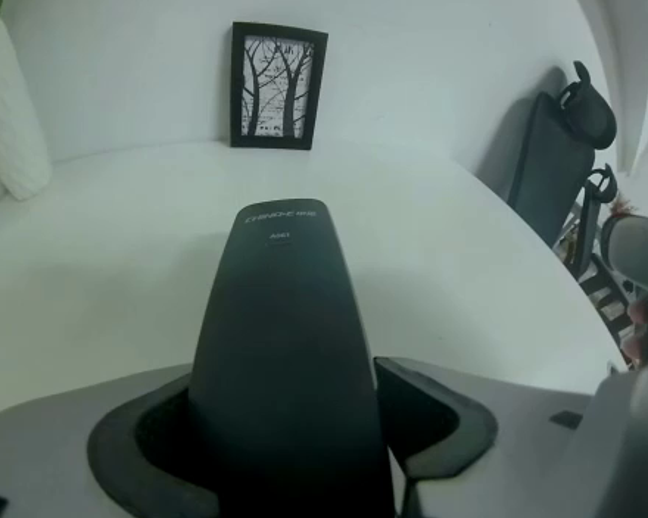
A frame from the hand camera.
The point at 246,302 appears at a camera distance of 0.09 metres.
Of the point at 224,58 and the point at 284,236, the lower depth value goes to the point at 284,236.
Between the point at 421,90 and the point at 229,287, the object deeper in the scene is the point at 421,90.
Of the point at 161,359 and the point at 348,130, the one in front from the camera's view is the point at 161,359.
